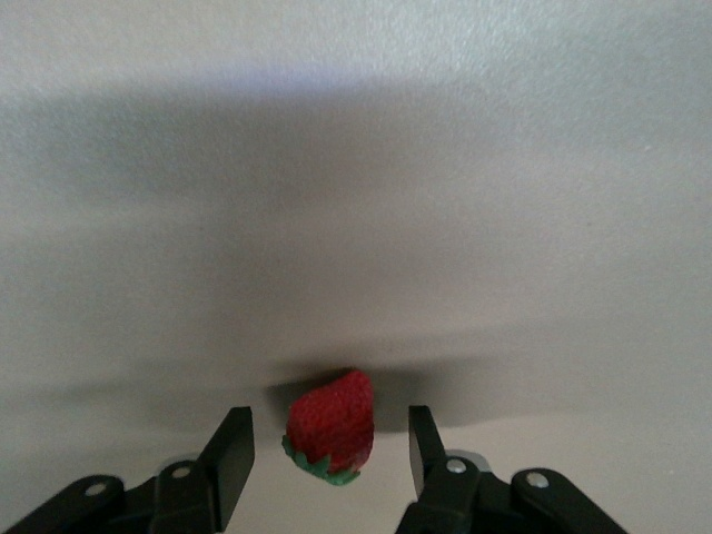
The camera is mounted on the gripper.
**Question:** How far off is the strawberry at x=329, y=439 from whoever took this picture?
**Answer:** Roughly 14.2 centimeters from the viewpoint.

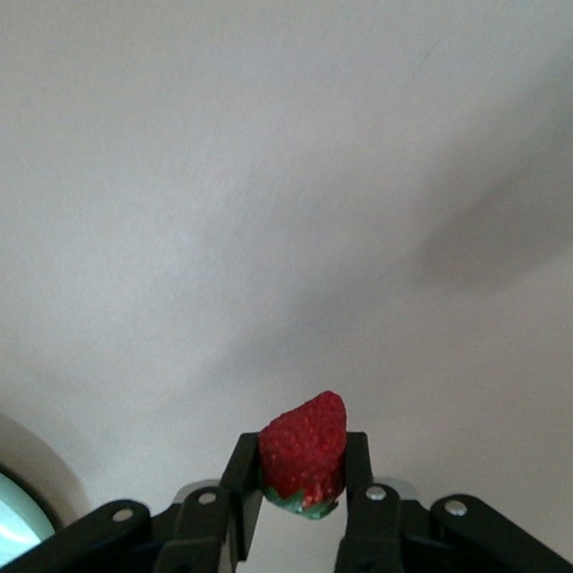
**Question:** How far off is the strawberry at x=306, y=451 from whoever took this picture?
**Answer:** Roughly 14.0 centimeters from the viewpoint.

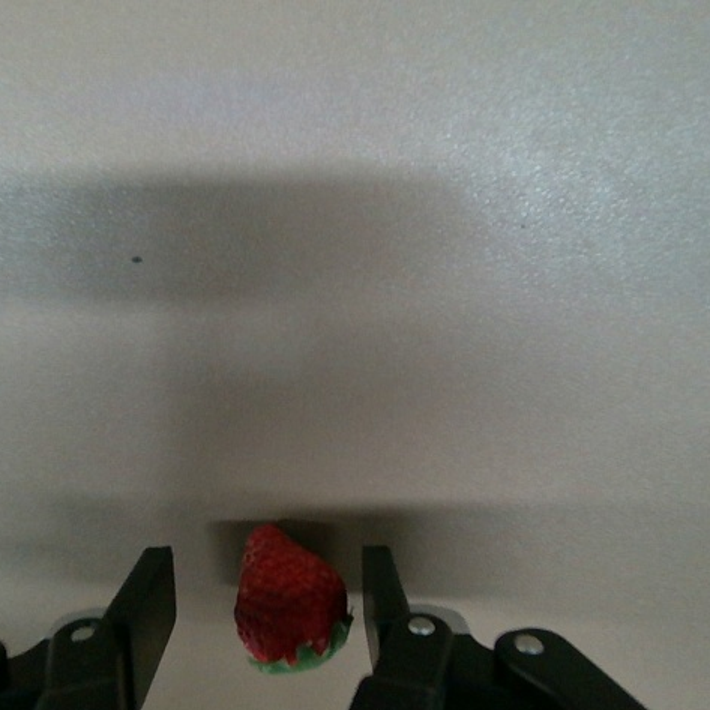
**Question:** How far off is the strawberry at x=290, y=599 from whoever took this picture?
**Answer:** Roughly 14.7 centimeters from the viewpoint.

